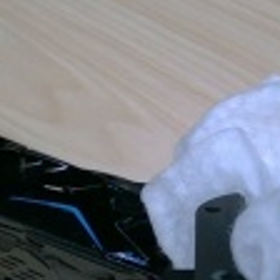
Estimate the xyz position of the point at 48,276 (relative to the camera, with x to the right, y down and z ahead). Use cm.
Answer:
(-2.5, 3.7, 14.9)

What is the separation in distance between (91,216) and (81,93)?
14.8 cm

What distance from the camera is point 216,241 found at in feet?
0.277

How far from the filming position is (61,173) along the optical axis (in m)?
0.131

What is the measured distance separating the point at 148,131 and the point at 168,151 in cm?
1.5

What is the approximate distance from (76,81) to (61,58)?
21 millimetres

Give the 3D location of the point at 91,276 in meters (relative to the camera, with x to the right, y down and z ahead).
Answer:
(-0.011, 0.032, 0.126)

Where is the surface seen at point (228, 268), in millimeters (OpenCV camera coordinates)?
(13, 19, 78)

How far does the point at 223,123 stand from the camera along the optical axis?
10.8cm

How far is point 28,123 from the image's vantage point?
0.825ft

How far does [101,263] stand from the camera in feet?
0.372

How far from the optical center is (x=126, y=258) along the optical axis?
0.109 metres

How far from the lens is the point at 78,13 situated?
1.012 ft

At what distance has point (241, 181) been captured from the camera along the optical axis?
97 mm

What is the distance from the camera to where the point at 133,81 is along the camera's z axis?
0.865ft

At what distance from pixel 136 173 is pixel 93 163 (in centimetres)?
1.9

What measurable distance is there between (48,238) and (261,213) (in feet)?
0.169
